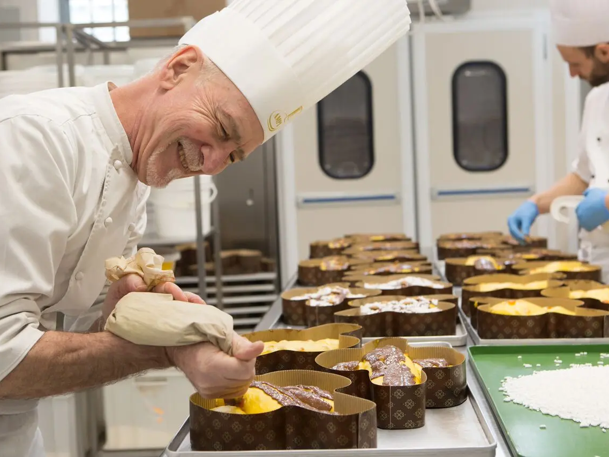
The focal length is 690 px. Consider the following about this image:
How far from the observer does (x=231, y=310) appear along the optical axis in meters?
5.18

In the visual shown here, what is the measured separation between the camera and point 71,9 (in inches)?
229

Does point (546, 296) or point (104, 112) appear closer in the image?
point (104, 112)

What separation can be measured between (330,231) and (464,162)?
1.16 m

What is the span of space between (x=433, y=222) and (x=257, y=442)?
175 inches

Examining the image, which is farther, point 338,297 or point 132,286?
point 338,297

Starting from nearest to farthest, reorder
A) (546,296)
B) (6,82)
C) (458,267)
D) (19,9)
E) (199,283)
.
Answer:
(546,296), (458,267), (6,82), (199,283), (19,9)

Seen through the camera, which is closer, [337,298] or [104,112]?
[104,112]

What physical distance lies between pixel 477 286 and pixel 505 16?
368cm

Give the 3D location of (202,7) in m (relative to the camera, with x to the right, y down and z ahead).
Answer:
(-0.61, -1.33, 4.14)

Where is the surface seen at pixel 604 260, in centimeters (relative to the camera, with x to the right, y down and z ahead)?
(114, 12, 260)

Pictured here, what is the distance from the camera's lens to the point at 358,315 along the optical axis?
1.76 m

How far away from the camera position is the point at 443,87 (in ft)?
17.1

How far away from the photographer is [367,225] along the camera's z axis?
5386mm

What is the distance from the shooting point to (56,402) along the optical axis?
327 centimetres

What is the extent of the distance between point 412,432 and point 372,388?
0.10 metres

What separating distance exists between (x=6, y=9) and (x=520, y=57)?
3.69m

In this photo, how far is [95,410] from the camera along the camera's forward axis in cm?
319

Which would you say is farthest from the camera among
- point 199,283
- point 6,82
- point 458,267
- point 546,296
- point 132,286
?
point 199,283

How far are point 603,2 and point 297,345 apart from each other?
1930 millimetres

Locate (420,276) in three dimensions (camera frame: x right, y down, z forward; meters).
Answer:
(0.40, 0.17, 2.39)

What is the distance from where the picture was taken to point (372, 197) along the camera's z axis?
17.5 ft

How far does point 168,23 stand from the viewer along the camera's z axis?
3394mm
